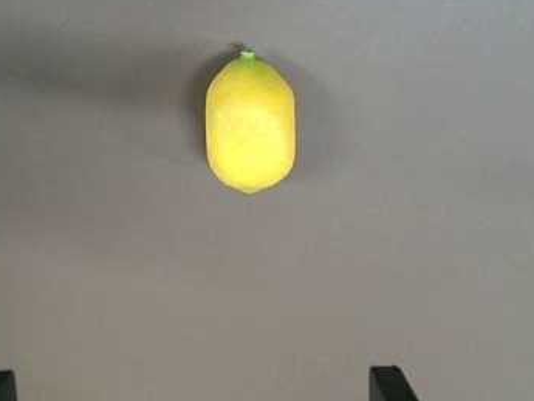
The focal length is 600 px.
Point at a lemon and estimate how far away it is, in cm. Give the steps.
Position in the image: (249, 99)
Edge pixels: (250, 50), (250, 192)
Apparent size = 192 - 50 = 142 px
Physical size ≈ 9.0 cm
Distance from the camera = focal length × physical size / apparent size = 600 × 9.0 / 142 = 38.0 cm
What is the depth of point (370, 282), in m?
0.467
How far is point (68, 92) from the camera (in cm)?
41.5
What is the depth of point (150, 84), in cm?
41.0
